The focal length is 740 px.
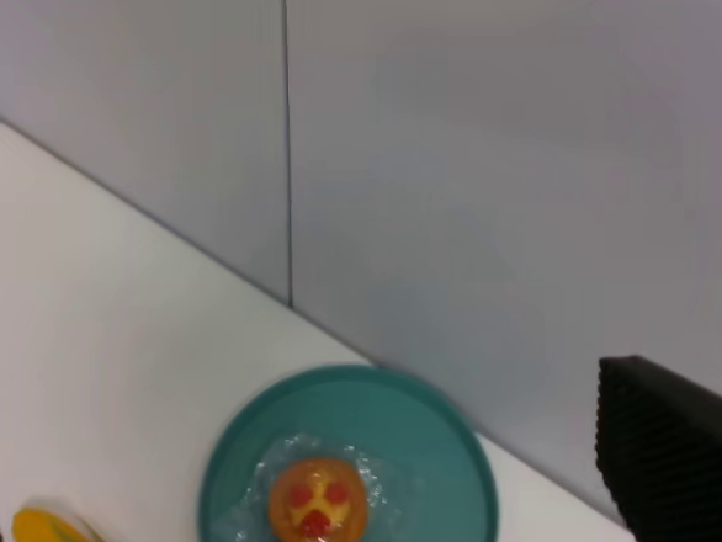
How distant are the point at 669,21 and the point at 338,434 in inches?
14.50

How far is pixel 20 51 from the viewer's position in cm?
66.1

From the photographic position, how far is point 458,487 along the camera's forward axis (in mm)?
541

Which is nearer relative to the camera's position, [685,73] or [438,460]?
[685,73]

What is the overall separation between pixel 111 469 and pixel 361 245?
24.1 centimetres

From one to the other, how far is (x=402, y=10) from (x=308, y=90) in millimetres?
100

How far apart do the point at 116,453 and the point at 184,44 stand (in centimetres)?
29.5

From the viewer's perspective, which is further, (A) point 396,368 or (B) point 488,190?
(A) point 396,368

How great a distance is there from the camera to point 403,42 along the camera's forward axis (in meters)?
0.387

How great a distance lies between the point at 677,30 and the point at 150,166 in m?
0.465

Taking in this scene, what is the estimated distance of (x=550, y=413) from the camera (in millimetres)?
517

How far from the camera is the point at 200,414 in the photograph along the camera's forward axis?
57.5cm

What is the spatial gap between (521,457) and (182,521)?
25.3 cm

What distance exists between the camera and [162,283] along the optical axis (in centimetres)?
64.4

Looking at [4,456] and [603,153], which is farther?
[4,456]

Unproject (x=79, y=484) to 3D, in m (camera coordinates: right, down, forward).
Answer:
(-0.198, 0.150, 0.529)

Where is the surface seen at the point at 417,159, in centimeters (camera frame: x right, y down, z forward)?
(3.3, -6.6, 43.7)

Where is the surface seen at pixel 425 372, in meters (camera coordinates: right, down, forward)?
(0.051, 0.080, 0.580)

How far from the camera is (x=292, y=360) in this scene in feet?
2.006

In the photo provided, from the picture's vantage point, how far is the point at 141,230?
2.234 ft

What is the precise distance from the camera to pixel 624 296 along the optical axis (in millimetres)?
405
